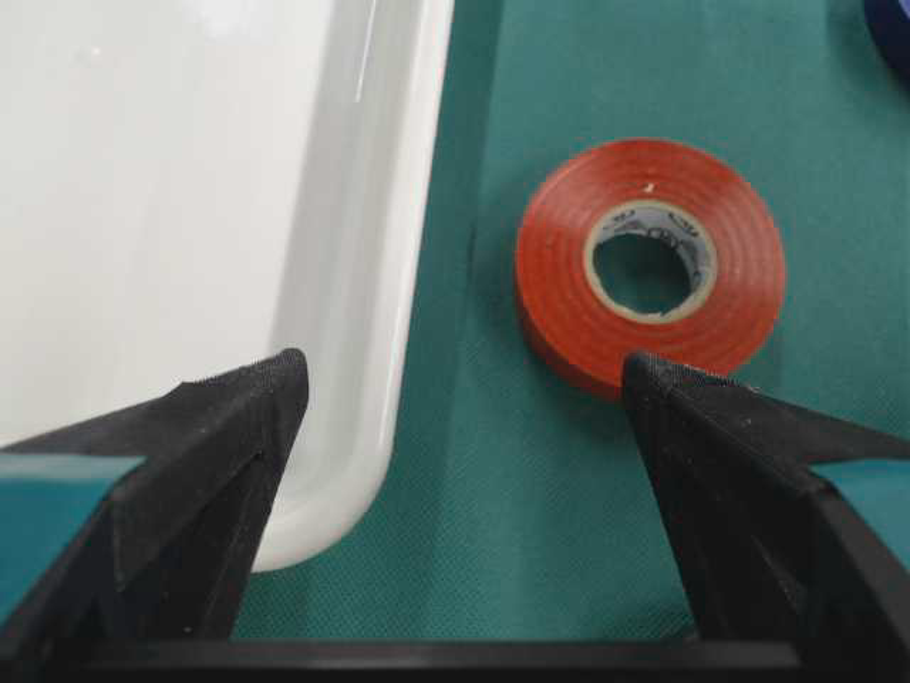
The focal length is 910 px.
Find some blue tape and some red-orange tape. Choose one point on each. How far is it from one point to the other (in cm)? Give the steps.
Blue tape: pixel (896, 53), depth ≈ 28.4 cm
Red-orange tape: pixel (664, 191), depth ≈ 25.3 cm
Offset in the image plane ≈ 9.5 cm
Depth offset = 28.4 - 25.3 = 3.1 cm
Straight-line distance = √(offset in the image plane² + depth offset²) = √(9.5² + 3.1²) = 10.0 cm
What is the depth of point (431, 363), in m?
0.26
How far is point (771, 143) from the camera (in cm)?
27.9
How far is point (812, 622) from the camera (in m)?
0.09
